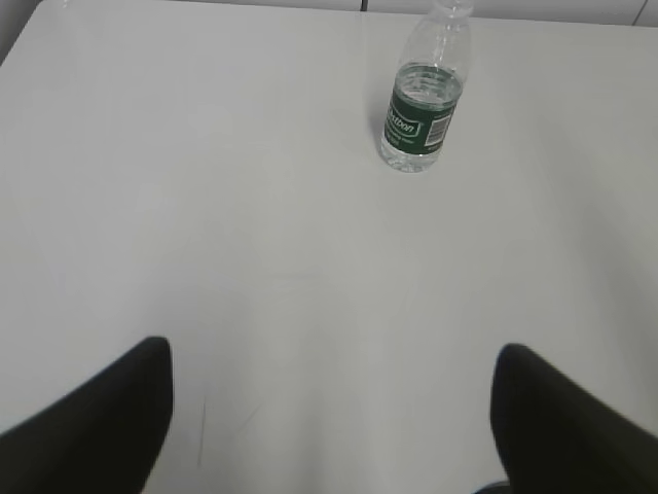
Operator: Which way must you shift to be aligned with the bottle at pixel [435, 62]: left or right?
1. left
2. right
Robot: 2.
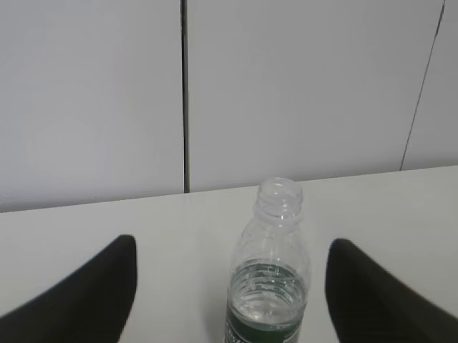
Operator: Which way must you shift to be aligned with the bottle at pixel [268, 289]: left or right?
1. right
2. left
Robot: 1.
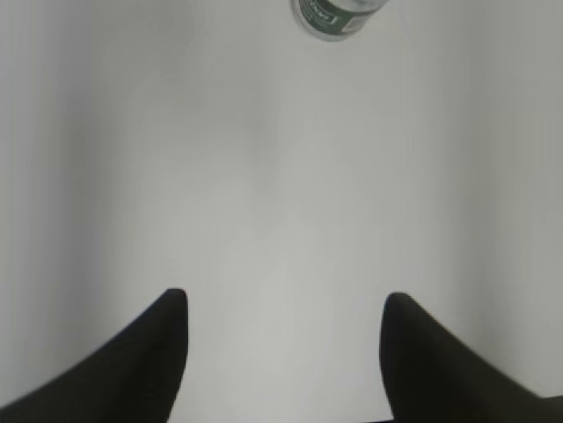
Operator: Which way must you shift to be aligned with the bottle at pixel [331, 19]: left or right?
1. right
2. left
Robot: 1.
